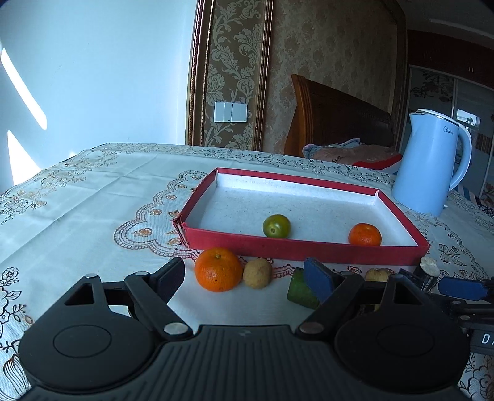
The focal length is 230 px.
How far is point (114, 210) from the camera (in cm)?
30.6
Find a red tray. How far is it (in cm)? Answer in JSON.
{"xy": [302, 247], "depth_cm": 23.5}
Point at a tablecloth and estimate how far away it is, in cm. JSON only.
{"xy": [92, 209], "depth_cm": 30.1}
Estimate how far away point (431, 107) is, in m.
2.388
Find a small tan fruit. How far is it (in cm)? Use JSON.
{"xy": [257, 273], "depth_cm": 20.1}
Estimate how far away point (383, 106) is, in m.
2.100
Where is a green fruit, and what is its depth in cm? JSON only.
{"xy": [276, 225], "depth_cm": 26.6}
